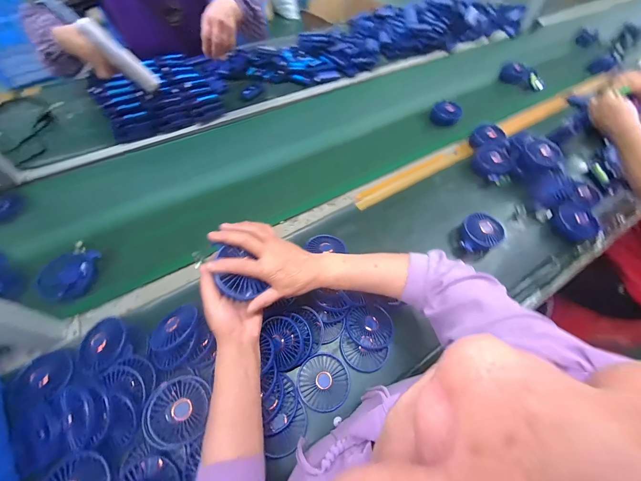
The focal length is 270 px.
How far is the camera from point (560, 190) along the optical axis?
64.6 cm

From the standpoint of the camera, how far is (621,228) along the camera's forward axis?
704 millimetres

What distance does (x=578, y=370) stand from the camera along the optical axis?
8.12 inches

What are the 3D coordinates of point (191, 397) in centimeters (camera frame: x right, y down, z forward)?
(-20.2, 24.5, 42.7)

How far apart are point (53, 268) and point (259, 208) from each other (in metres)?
0.421

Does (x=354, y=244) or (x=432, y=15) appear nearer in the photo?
(x=354, y=244)

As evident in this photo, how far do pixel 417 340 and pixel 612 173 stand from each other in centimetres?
71.1

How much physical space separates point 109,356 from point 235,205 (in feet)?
1.285

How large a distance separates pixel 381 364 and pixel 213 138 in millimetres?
625

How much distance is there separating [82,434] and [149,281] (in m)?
0.245

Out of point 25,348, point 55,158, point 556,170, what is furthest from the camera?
point 55,158

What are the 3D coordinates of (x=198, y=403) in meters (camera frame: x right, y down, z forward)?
(-0.192, 0.256, 0.429)

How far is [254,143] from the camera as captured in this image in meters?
0.719

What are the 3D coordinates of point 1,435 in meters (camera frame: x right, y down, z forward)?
(-0.443, 0.270, 0.378)

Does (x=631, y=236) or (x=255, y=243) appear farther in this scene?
(x=631, y=236)

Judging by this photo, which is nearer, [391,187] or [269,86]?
[391,187]

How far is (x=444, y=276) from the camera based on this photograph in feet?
1.305

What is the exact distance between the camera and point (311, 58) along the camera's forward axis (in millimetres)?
959

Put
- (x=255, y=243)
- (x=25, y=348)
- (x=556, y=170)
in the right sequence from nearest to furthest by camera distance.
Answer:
(x=255, y=243)
(x=25, y=348)
(x=556, y=170)

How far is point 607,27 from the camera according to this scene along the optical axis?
3.900 feet

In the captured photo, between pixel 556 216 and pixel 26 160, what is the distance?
128.4 cm

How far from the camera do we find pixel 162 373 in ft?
1.472

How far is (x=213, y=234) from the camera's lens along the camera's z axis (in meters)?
0.377
